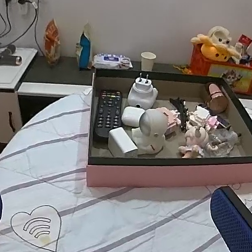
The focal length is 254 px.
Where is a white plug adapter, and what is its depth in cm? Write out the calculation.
Location: (142, 91)
Endpoints: (137, 107), (150, 79)
Apparent size = sqrt((150 - 137)**2 + (107 - 79)**2) = 31 px
True size ~ 5.7 cm
Distance from the camera = focal length * true size / apparent size = 254 * 5.7 / 31 = 46.7 cm
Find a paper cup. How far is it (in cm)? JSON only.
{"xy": [148, 60], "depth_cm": 120.6}
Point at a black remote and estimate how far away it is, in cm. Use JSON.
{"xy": [106, 113], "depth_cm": 44.7}
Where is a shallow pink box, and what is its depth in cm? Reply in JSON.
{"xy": [176, 175], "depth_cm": 33.3}
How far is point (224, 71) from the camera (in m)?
1.092
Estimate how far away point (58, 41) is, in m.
1.237
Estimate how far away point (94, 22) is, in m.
1.233
